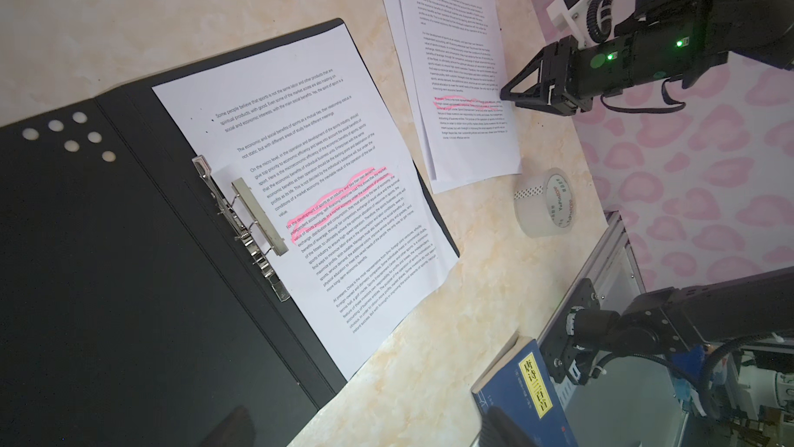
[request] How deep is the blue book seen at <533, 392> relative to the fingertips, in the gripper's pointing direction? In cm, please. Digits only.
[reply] 23.7
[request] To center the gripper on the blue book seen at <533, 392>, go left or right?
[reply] right
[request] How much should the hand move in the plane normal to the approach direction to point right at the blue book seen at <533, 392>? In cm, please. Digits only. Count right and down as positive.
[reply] [25.1, 27.3]
